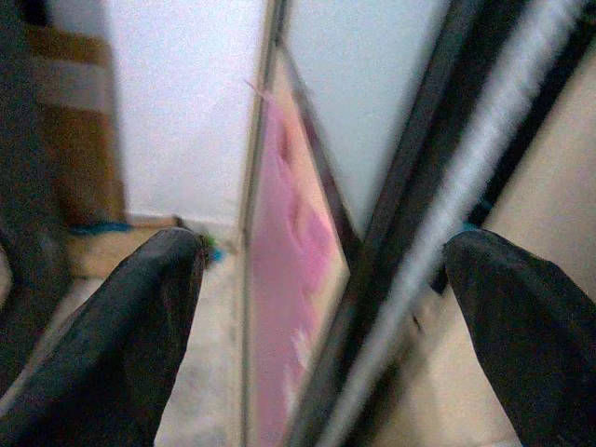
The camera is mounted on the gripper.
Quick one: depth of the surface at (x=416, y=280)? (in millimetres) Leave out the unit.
174
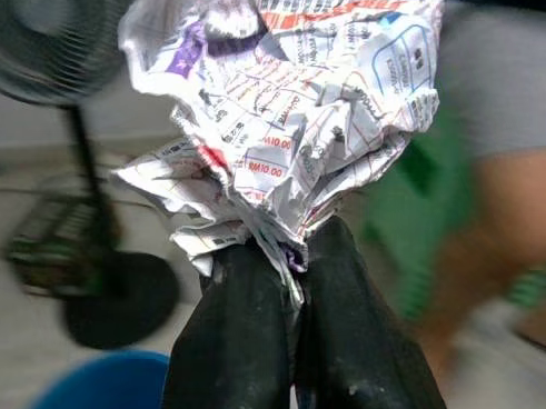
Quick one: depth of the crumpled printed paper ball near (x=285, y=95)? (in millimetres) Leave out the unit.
93
